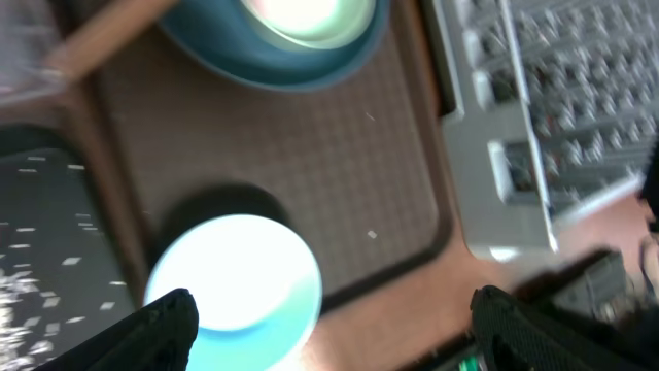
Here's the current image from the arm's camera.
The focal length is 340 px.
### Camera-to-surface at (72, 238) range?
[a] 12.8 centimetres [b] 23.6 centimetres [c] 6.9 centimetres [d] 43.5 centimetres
[b] 23.6 centimetres

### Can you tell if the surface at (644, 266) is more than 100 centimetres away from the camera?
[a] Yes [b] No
[b] No

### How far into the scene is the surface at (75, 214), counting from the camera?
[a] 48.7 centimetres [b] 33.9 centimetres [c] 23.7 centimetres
[c] 23.7 centimetres

